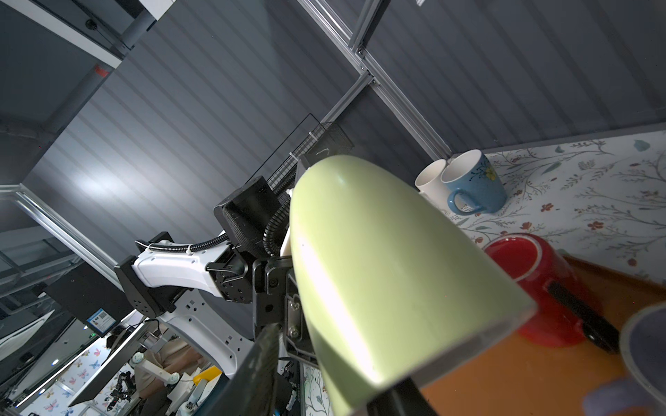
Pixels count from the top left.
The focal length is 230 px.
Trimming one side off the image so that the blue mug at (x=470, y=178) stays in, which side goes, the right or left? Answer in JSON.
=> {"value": "left"}
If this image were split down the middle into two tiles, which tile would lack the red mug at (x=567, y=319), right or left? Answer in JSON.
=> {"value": "left"}
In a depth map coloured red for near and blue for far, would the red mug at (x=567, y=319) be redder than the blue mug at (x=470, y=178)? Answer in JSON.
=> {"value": "yes"}
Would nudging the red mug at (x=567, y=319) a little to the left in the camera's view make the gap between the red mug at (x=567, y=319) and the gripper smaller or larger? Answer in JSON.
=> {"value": "smaller"}
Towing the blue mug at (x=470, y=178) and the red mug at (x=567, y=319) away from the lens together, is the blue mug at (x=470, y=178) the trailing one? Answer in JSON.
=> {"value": "no"}
